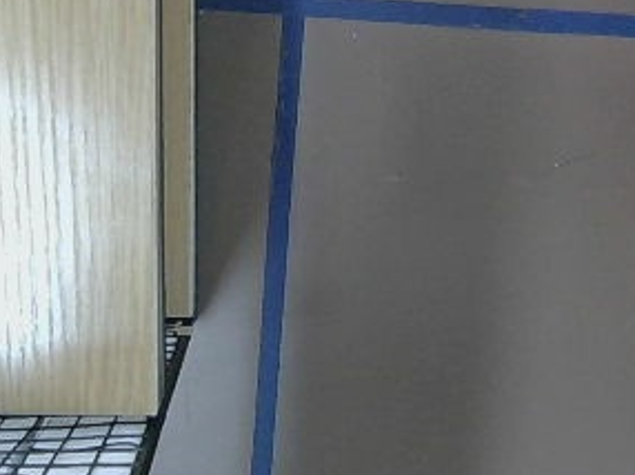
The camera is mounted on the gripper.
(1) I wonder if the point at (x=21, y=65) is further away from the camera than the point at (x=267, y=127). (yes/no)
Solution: no
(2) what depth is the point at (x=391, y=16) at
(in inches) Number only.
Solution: 18.6
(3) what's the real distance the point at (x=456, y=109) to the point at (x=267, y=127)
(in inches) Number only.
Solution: 3.4
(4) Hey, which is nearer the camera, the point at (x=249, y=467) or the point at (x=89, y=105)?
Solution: point at (x=89, y=105)
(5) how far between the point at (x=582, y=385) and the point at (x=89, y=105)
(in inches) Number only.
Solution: 10.4
